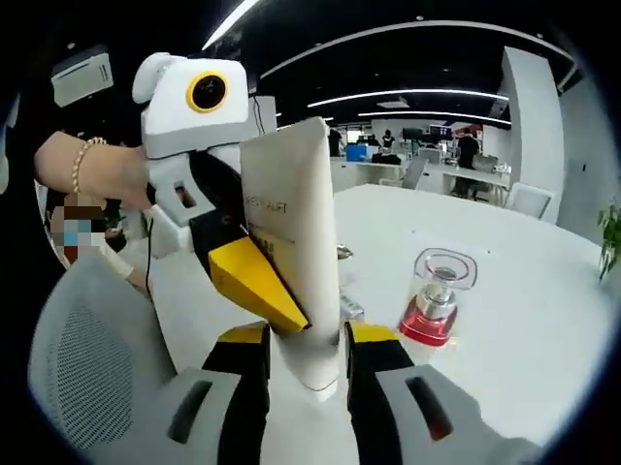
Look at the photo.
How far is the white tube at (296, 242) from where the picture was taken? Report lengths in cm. ~7.6cm.
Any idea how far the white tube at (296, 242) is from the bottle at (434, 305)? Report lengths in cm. ~8.9cm.
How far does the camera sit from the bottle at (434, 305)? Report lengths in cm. ~9.7cm.
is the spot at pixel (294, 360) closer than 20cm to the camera Yes.
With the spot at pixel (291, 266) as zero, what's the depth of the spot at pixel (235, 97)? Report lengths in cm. ~2.4cm.
